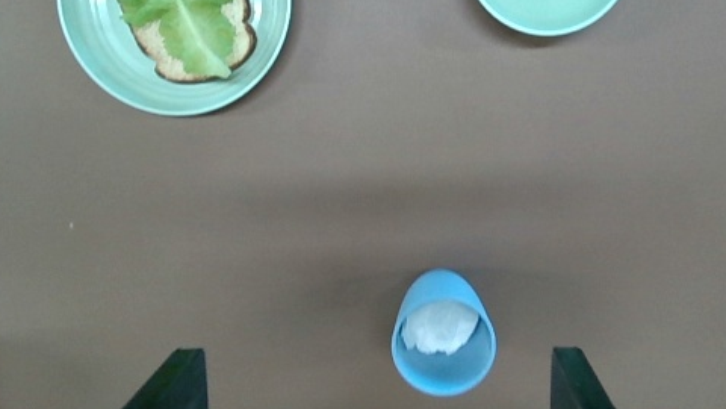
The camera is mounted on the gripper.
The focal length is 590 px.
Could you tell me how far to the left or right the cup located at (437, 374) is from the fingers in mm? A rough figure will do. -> right by 26 millimetres
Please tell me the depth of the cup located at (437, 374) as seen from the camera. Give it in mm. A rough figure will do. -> about 475 millimetres
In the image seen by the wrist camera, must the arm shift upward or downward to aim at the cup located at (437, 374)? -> down
